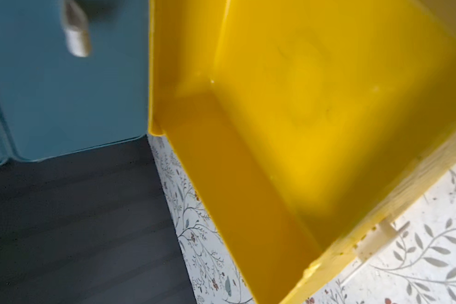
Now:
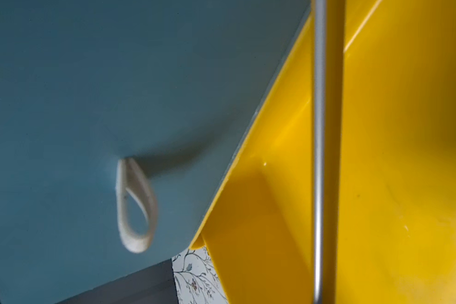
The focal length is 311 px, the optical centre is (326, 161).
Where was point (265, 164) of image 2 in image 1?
[212, 82]
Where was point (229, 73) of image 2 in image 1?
out of view
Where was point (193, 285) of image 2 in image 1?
[193, 238]
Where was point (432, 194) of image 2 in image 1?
[299, 37]
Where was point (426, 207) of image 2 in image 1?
[298, 49]
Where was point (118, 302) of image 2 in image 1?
[134, 271]
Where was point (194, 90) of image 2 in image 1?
out of view
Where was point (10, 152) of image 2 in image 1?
out of view
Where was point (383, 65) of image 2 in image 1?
out of view
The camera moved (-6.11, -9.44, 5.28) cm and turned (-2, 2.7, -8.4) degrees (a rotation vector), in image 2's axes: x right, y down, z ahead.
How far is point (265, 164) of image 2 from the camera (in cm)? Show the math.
In image 1: (212, 82)
Lens distortion: small, but non-square pixels can throw off triangulation
Depth ≈ 22.3 cm
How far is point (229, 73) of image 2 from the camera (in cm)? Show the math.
In image 1: out of view, so can't triangulate
Depth ≈ 7.8 cm
